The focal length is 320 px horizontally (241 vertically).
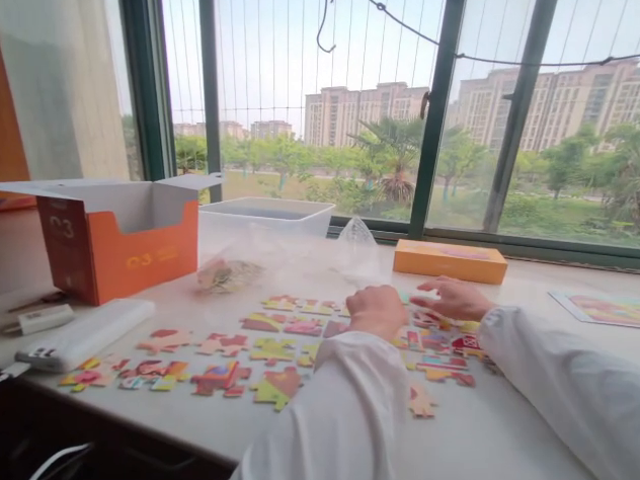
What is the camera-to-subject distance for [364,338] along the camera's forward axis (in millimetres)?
344

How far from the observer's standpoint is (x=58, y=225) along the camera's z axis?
0.49 meters

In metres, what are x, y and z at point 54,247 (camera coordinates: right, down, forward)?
(-0.425, 0.014, 0.525)

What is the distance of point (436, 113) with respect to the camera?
744mm

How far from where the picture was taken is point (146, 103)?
3.365 feet

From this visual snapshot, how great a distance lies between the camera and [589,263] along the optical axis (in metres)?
0.84

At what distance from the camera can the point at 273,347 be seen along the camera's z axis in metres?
0.43

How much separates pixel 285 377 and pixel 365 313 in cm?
13.0

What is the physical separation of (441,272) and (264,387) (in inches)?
18.30

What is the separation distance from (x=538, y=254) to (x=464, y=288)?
0.52 meters

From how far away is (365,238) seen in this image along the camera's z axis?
770mm

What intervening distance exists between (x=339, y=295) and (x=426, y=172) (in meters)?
0.49

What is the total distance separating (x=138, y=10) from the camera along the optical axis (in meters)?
0.88

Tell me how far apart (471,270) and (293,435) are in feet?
1.79

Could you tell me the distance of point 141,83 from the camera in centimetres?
98.9

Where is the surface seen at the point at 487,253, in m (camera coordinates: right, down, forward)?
(0.380, 0.040, 0.724)

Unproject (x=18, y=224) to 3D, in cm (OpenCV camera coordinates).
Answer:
(-59.9, -4.3, 64.8)
